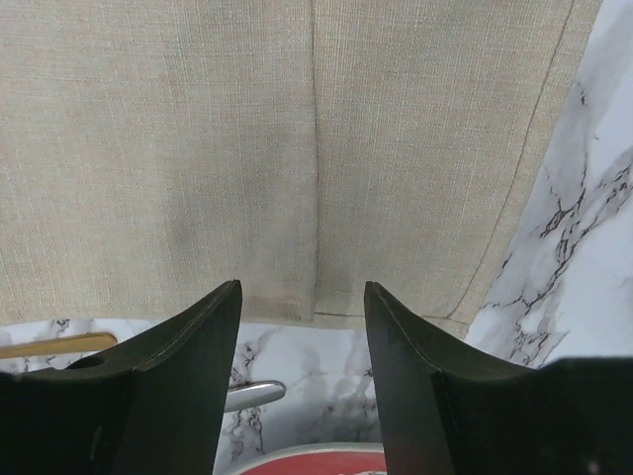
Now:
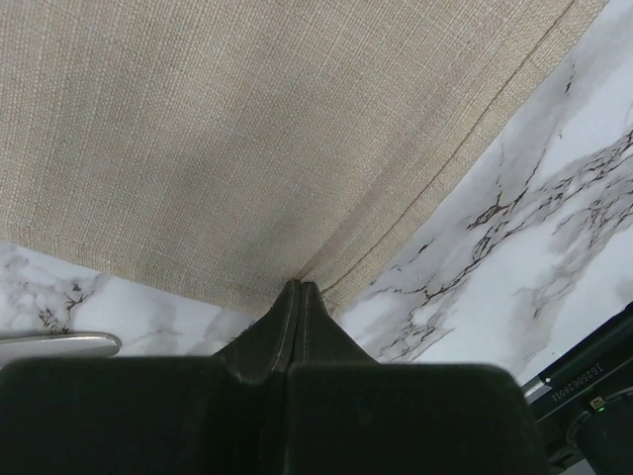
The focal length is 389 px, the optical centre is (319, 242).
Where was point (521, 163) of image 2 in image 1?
[568, 171]
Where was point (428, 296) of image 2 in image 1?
[528, 304]
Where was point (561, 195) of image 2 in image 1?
[625, 185]
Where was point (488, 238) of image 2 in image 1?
[565, 241]
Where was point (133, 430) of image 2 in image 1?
on the gripper
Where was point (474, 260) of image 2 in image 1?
[560, 263]
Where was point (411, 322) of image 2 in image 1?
[521, 331]
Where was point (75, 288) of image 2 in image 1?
[248, 349]
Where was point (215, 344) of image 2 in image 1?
[354, 379]
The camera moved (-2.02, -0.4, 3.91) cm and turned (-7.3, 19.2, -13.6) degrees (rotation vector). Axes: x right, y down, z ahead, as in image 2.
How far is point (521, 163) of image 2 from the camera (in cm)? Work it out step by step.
In image 1: (568, 171)
Lens distortion: small
Corrected for the turn = (568, 171) rotated by (7.3, -19.2, 13.6) degrees = (429, 172)
Parallax in x = 429 − 521 = -92 px
Pixels from centre = 429 − 319 = 110 px
Depth = (focal length × move right − pixels from centre × move ahead) ÷ parallax = (389 × (-2.02) − 110 × 3.91) ÷ (-92) = (-785.78 − 430.1) ÷ (-92) = -1215.88 ÷ (-92) = 13.2 cm
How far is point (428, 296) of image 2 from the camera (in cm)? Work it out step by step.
In image 1: (528, 304)
Lens distortion: small
Corrected for the turn = (528, 304) rotated by (7.3, -19.2, 13.6) degrees = (368, 277)
Parallax in x = 368 − 428 = -60 px
Pixels from centre = 368 − 319 = 49 px
Depth = (focal length × move right − pixels from centre × move ahead) ÷ parallax = (389 × (-2.02) − 49 × 3.91) ÷ (-60) = (-785.78 − 191.59) ÷ (-60) = -977.37 ÷ (-60) = 16.3 cm
